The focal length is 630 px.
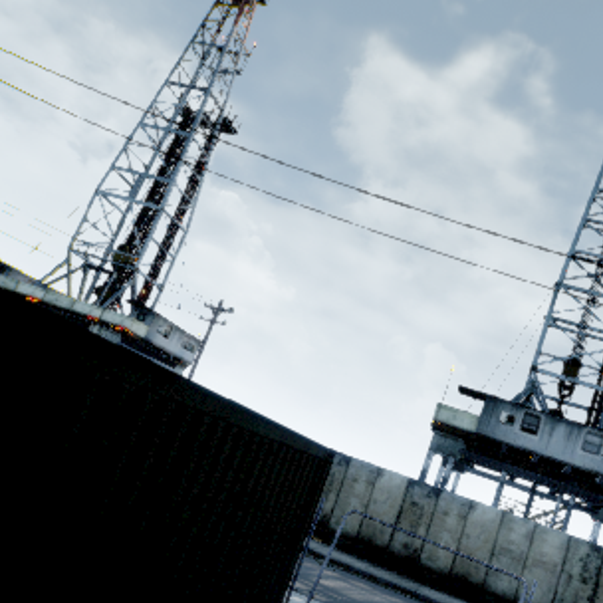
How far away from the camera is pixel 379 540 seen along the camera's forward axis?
23.2 meters

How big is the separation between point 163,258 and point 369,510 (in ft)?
103

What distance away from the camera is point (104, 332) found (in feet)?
131

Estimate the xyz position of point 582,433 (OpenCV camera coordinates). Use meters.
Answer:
(12.03, 5.77, 25.77)

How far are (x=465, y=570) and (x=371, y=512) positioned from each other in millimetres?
3987

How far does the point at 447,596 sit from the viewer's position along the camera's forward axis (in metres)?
21.1

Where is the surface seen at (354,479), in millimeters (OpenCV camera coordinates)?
(2145, 7102, 24283)

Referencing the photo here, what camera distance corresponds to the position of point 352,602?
51.1 feet

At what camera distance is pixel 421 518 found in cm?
2311

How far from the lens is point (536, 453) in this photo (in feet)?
85.3

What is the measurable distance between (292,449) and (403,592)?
49.6 ft

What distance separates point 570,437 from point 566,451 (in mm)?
622

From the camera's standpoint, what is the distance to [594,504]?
33.2 m

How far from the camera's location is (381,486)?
78.4ft

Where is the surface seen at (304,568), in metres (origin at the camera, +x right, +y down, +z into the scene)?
(0.15, 7.90, 18.06)

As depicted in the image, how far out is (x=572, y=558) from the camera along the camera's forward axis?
69.7ft

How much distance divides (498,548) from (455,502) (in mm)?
2210
